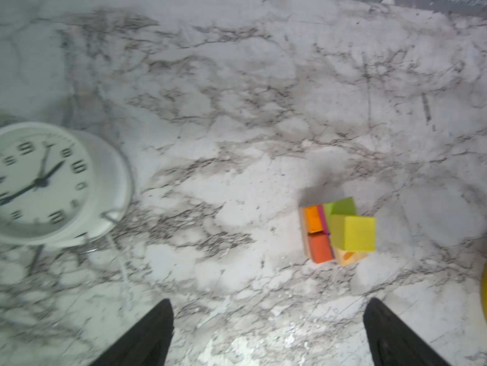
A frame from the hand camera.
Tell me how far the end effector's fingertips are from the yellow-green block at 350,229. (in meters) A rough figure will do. The gap from the gripper tips to the yellow-green block at 350,229 is around 0.12 meters.
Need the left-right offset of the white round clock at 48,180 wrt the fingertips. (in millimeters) With respect to the gripper tips, the lateral displacement of the white round clock at 48,180 is 198 millimeters left.
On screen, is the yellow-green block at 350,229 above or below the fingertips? The yellow-green block at 350,229 appears above the fingertips in the image.
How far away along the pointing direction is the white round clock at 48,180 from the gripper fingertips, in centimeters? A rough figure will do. Moving straight along its axis, the tool tip reaches the level of the white round clock at 48,180 after 12 centimeters.
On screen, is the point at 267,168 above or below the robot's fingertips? The point at 267,168 appears above the robot's fingertips in the photo.
